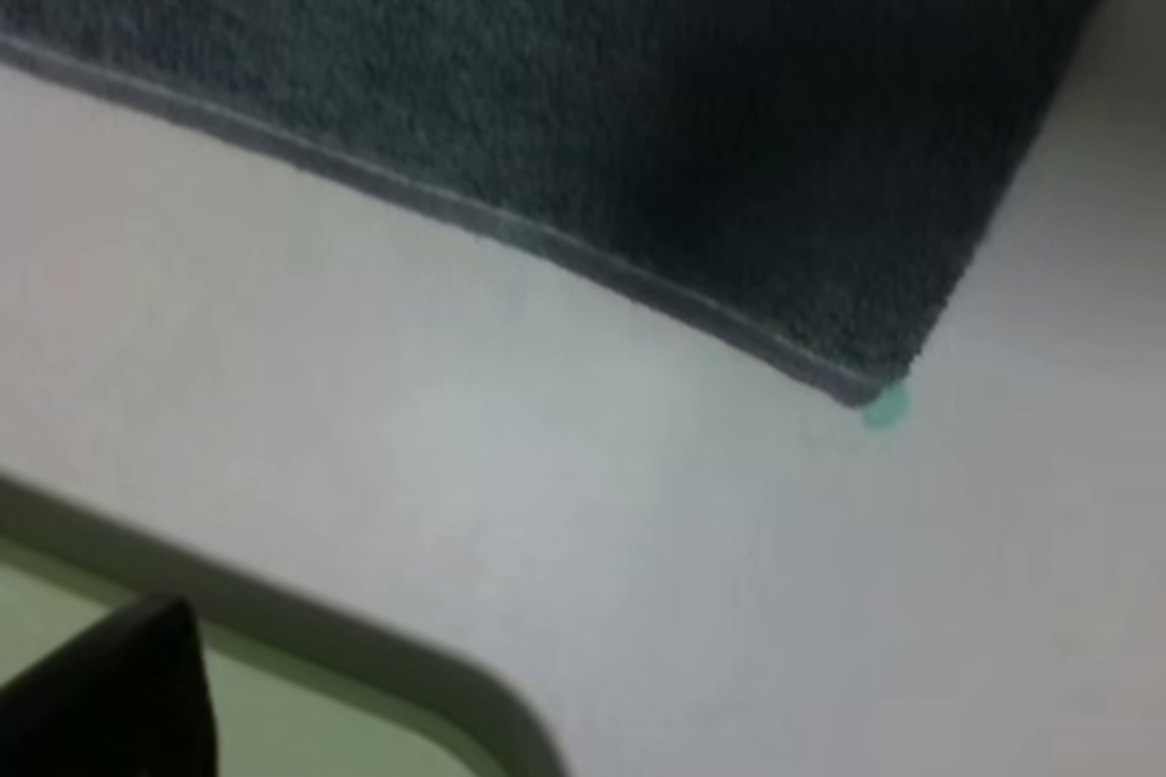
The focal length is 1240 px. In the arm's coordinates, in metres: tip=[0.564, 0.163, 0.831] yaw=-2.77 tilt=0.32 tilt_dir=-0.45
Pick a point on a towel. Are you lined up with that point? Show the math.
Towel: pixel (620, 56)
Where the gripper would land: (806, 460)
Offset right in the image ≈ -0.031 m
Offset up in the image ≈ 0.067 m
Image right, in the arm's axes = (cos(yaw), sin(yaw)) = (cos(-2.77), sin(-2.77)) = (-0.932, -0.363)
Image up, in the arm's axes = (-sin(yaw), cos(yaw)) = (0.363, -0.932)
Move = offset right × image right + offset up × image up = -0.031 × (-0.932, -0.363) + 0.067 × (0.363, -0.932) = (0.053, -0.051) m
Target = tip + move = (0.564, 0.163) + (0.053, -0.051) = (0.617, 0.112) m
Length of the move = √(0.053² + (-0.051)²) = 0.074 m
Lined up (within 0.02 m)? 0.074 ≥ 0.02, so no
